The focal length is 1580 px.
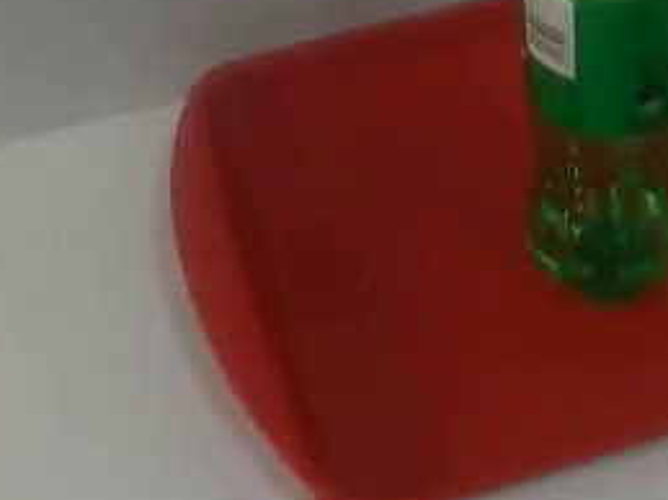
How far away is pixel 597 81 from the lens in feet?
1.721

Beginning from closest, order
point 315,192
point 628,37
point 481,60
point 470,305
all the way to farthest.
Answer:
point 628,37 < point 470,305 < point 315,192 < point 481,60

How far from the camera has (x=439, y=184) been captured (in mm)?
669

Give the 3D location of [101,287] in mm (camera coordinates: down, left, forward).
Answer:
(15, 93, 655)

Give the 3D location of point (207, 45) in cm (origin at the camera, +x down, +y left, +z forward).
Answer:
(-9.0, 5.5, 70.4)

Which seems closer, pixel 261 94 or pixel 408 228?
pixel 408 228

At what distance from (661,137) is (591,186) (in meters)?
0.033

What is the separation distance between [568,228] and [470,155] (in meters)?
0.094

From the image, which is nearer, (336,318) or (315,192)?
(336,318)

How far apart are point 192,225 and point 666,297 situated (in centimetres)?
18.9

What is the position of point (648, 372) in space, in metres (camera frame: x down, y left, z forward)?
(0.047, -0.118, 0.590)

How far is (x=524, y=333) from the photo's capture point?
2.000 feet

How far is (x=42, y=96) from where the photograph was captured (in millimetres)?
701

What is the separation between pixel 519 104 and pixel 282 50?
110 millimetres

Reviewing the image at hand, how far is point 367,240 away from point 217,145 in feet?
0.249

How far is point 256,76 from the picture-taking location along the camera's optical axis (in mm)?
708

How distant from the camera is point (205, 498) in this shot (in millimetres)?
580

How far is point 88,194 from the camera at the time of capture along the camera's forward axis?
27.21 inches

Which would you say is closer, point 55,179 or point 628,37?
point 628,37

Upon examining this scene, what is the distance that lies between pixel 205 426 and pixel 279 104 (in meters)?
0.169

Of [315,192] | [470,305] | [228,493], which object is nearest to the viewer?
[228,493]

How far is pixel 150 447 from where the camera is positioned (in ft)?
1.964

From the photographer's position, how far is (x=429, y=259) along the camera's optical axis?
64.1 cm
